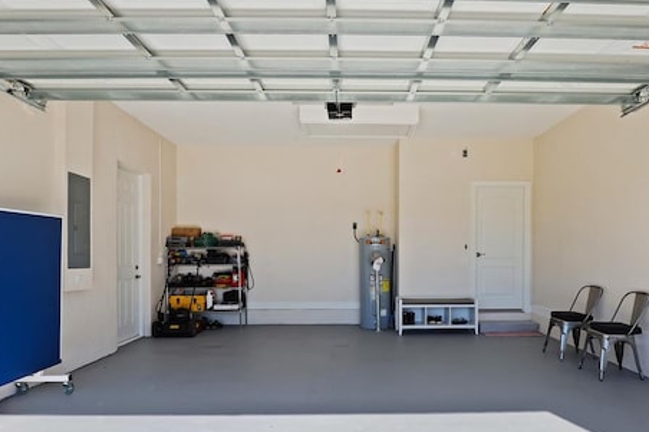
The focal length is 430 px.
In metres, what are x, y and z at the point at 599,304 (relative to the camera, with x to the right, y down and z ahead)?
(3.34, 1.08, 4.97)

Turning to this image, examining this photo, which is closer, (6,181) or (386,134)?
(6,181)

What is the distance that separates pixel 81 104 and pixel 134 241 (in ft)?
7.50

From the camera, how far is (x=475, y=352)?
5299 mm

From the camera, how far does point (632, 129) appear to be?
4584 mm

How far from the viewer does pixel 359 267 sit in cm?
745

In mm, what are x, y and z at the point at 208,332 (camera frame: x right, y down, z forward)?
(-1847, 1890, 6916)

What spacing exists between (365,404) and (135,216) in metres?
4.67

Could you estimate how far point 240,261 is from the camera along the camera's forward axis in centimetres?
725

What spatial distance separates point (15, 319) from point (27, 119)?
184 centimetres

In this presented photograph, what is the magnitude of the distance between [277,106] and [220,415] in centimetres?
376

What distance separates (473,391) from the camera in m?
3.81

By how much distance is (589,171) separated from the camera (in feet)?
17.6

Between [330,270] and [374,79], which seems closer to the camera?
[374,79]

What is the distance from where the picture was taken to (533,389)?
12.5 ft

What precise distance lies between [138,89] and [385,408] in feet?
11.5

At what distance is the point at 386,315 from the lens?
22.9 ft

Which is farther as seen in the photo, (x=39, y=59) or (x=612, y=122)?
(x=612, y=122)

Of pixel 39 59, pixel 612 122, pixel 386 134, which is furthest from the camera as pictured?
pixel 386 134

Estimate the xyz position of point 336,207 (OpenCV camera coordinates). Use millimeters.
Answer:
(233, -130, 7635)

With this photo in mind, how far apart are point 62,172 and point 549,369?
549cm

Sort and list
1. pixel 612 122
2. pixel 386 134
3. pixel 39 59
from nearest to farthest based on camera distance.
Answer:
pixel 39 59, pixel 612 122, pixel 386 134

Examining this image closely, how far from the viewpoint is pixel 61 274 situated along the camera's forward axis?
162 inches
